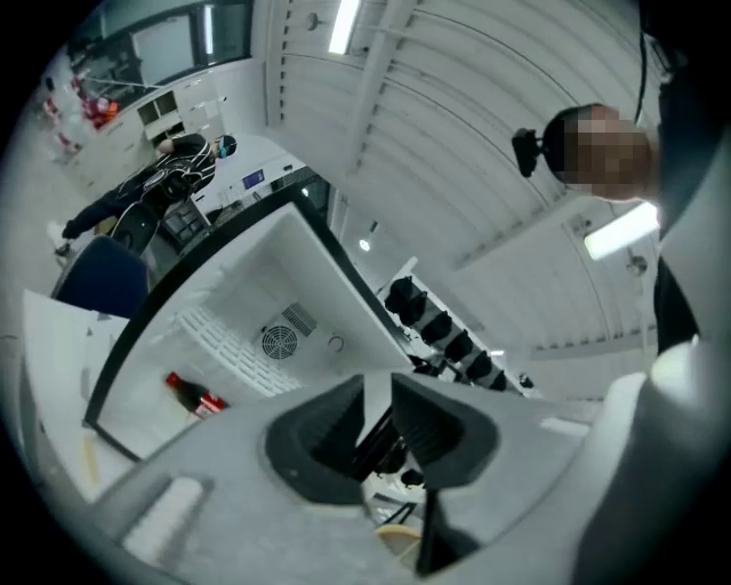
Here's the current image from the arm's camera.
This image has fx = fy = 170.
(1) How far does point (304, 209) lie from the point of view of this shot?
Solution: 0.7 feet.
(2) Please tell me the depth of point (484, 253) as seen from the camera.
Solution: 5.6 feet.
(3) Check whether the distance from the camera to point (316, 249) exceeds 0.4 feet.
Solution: Yes.
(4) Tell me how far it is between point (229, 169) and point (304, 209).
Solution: 12.7 feet.
